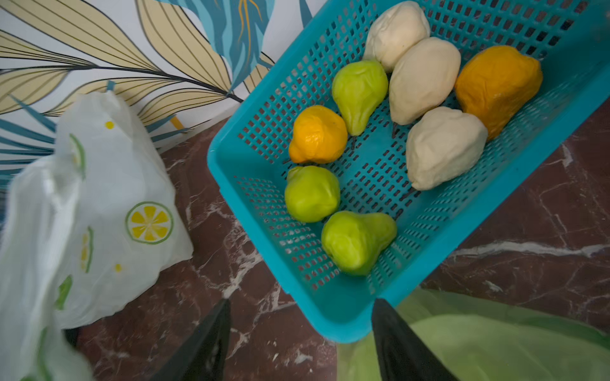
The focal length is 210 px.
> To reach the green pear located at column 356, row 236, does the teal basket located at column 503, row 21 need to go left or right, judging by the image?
left
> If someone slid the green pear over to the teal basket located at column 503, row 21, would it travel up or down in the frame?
up
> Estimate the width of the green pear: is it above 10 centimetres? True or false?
False.
